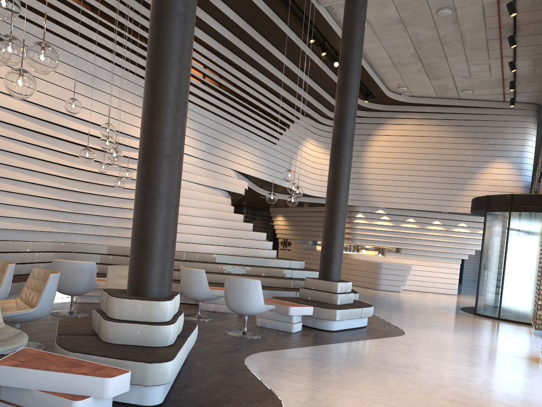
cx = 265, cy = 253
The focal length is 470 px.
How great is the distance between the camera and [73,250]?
8.40m

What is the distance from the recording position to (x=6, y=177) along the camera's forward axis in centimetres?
652

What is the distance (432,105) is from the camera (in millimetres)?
14541

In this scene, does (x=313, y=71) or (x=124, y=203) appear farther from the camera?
(x=313, y=71)

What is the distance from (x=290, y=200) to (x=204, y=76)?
4.76 metres

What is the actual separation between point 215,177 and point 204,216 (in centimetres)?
129

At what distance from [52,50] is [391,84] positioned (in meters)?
12.7

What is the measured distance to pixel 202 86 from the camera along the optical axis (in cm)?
979

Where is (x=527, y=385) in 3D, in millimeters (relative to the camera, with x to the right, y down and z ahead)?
(2773, 1382, 4932)

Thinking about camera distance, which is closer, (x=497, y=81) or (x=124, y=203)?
(x=124, y=203)

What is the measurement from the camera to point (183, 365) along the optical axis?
14.7ft

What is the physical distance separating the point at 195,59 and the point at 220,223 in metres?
3.44

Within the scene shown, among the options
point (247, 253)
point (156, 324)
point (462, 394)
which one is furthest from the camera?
point (247, 253)

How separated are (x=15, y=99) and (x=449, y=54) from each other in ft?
31.6

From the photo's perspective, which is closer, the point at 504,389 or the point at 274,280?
the point at 504,389

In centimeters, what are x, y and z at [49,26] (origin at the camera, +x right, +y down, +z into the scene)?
(-307, -323, 662)

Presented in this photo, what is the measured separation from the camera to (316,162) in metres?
15.3

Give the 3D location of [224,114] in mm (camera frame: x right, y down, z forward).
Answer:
(-929, -3172, 10599)

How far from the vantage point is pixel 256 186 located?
45.6 feet

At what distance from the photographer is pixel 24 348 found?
324cm

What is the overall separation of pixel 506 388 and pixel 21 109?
271 inches

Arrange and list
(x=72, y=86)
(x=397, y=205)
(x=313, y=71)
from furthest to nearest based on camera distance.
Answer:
(x=397, y=205) > (x=313, y=71) > (x=72, y=86)

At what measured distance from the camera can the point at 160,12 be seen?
377 cm
